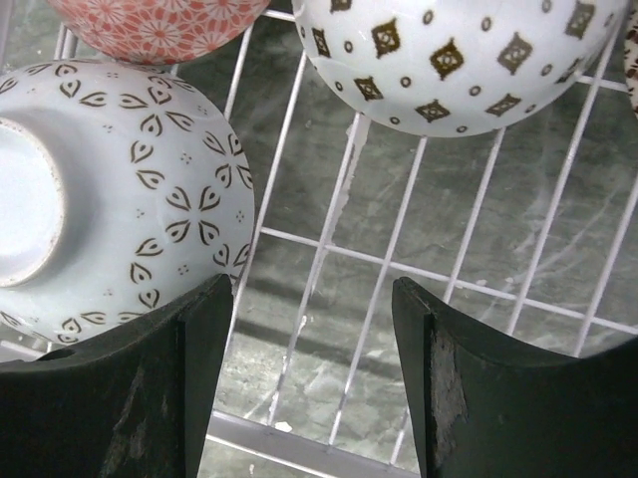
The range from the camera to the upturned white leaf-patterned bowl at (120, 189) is 4.6 inches.
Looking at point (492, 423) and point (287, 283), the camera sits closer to point (492, 423).
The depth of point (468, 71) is 4.4 inches.
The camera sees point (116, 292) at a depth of 4.8 inches.
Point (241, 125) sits 7.9 inches from the camera.
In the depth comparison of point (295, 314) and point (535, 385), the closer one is point (535, 385).
